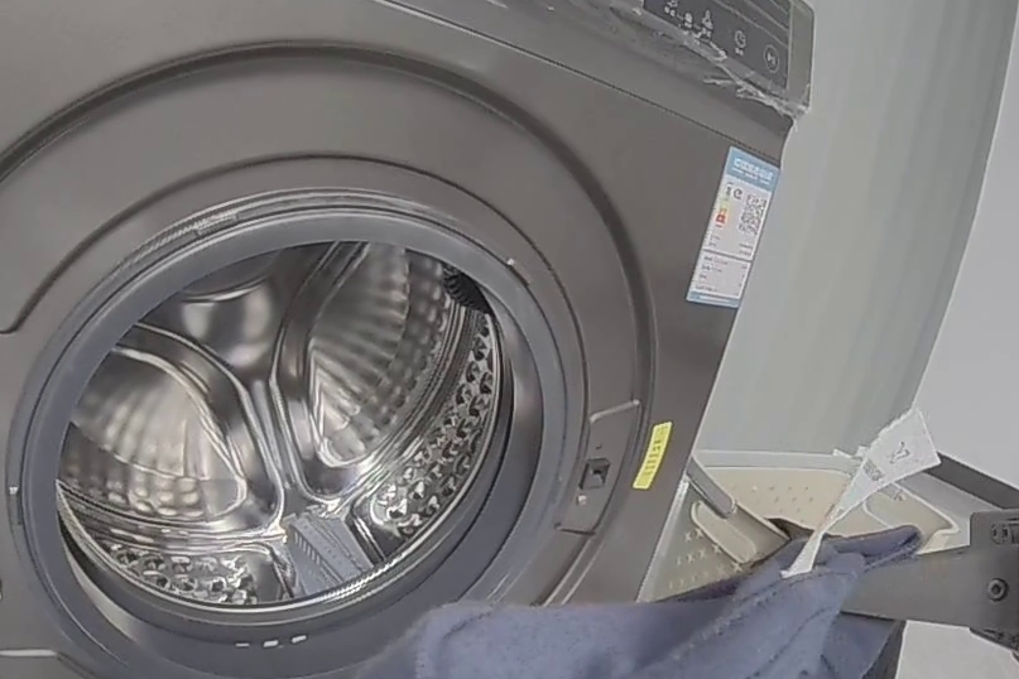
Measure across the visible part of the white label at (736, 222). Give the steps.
True size ≈ 11.3 cm
Edge pixels: (712, 305), (755, 157)
Size in the image = √((755 - 712)² + (305 - 157)²) = 154 px
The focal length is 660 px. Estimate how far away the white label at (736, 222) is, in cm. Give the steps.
Depth = focal length · true size / size in the image = 660 · 11.3 / 154 = 48.4 cm
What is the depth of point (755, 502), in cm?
96.6
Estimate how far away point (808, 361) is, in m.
1.73
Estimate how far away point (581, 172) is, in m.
0.38
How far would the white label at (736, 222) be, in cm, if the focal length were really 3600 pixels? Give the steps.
Depth = focal length · true size / size in the image = 3600 · 11.3 / 154 = 264.2 cm
